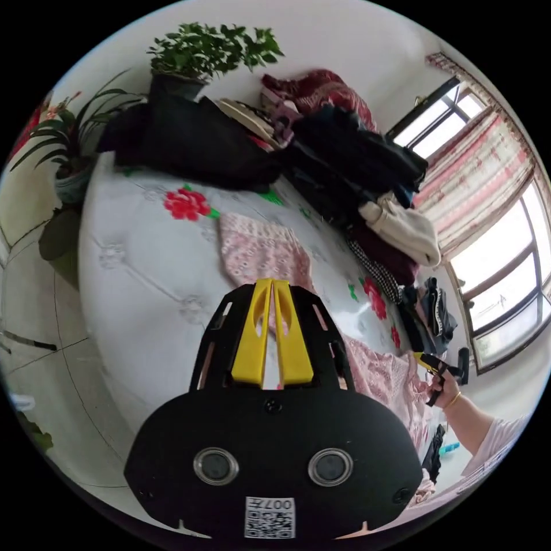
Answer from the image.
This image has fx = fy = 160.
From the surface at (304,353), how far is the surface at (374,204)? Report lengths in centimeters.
45.8 cm
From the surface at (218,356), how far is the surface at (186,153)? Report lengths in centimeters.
27.6 cm
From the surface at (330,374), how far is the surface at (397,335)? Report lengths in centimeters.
54.8 cm
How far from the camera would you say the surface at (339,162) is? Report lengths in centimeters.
33.9 cm
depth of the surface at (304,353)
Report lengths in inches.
2.7 in
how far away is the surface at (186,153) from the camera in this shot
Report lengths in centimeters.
18.5 cm
